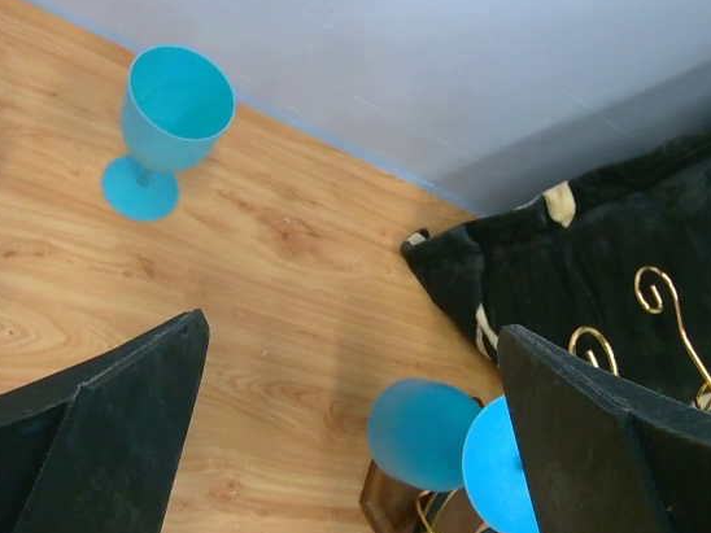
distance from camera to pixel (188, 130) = 45.0 centimeters.
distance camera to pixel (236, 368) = 50.6 centimeters.
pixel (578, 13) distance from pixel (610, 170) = 16.4 centimeters.
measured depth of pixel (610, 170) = 54.5 centimeters.
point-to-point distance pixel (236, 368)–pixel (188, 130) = 23.3 centimeters.
